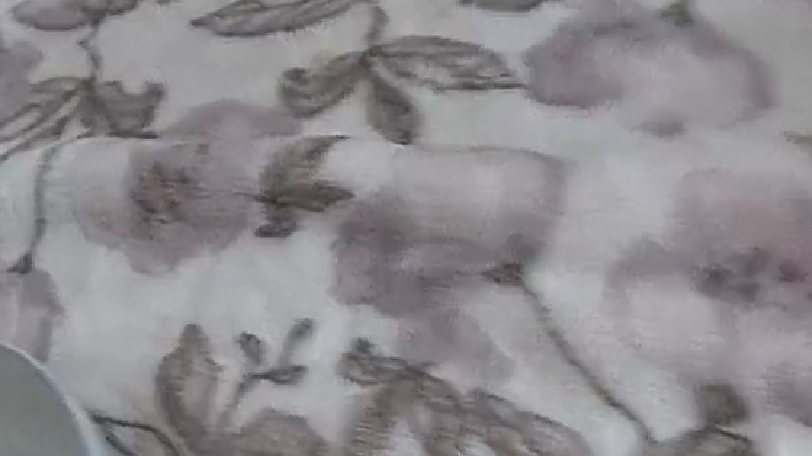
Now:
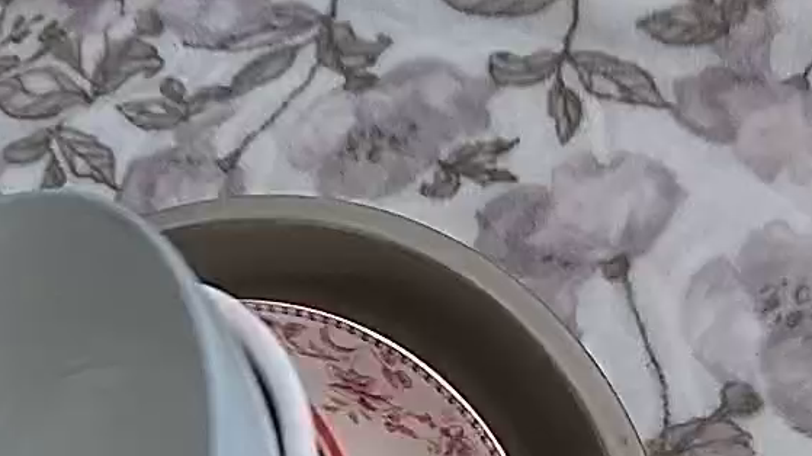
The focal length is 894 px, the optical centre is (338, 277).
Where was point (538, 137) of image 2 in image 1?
out of view
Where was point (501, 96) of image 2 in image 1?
out of view
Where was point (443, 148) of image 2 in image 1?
out of view
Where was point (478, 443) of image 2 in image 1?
out of view
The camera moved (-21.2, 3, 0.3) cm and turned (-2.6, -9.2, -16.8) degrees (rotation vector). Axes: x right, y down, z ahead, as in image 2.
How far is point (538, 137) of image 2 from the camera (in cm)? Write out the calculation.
In image 1: out of view, so can't triangulate
Estimated depth ≈ 30.5 cm
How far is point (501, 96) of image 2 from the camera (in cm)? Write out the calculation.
In image 1: out of view, so can't triangulate
Estimated depth ≈ 31.9 cm
